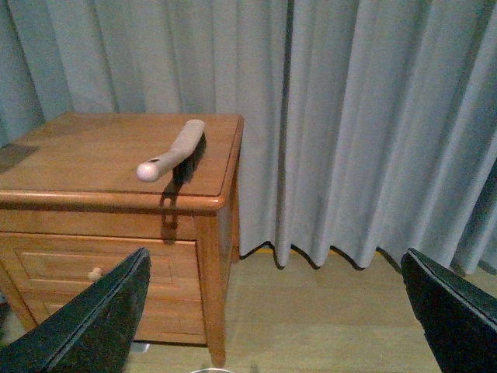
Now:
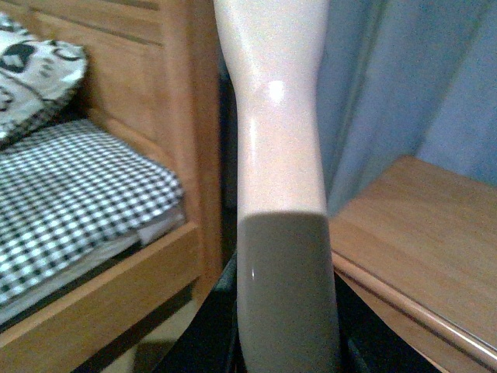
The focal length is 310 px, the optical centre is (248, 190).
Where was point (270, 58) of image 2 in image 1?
out of view
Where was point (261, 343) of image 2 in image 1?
out of view
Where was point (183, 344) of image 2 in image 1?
on the gripper
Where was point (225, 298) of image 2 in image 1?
on the gripper
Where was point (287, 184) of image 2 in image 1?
out of view
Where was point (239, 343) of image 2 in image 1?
on the gripper
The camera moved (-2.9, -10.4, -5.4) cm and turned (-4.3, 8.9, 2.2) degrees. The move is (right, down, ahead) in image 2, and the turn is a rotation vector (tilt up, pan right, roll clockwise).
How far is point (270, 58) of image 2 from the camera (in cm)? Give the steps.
In image 1: out of view, so can't triangulate
Depth by eye ≈ 8.8 cm
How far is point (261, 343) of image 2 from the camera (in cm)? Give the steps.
In image 1: out of view, so can't triangulate
Depth by eye ≈ 6.5 cm
